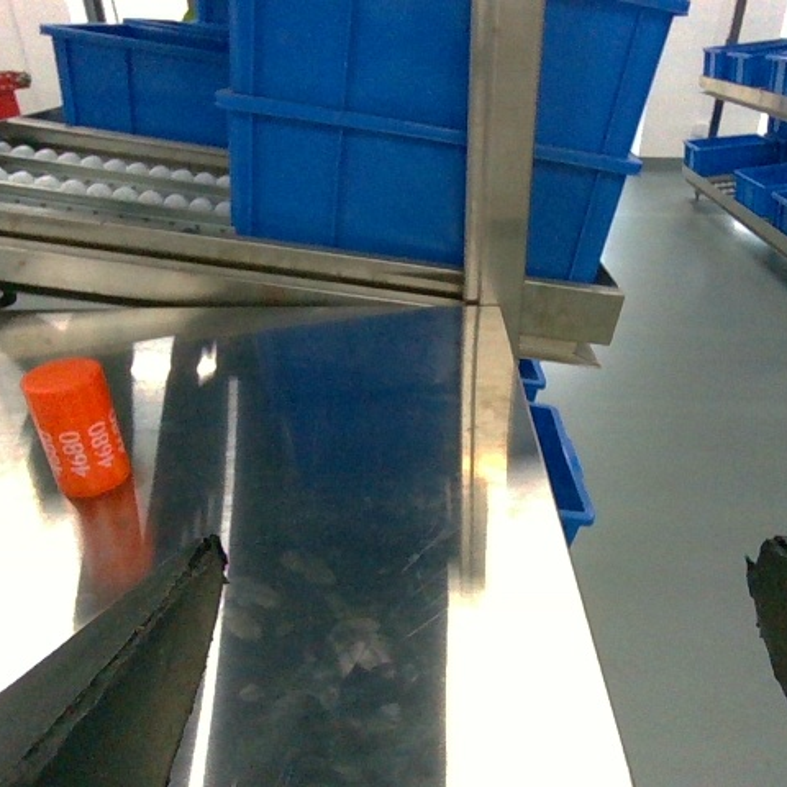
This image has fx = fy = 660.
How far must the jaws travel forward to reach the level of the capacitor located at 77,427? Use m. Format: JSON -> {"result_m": 0.27}
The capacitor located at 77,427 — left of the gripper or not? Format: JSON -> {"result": true}
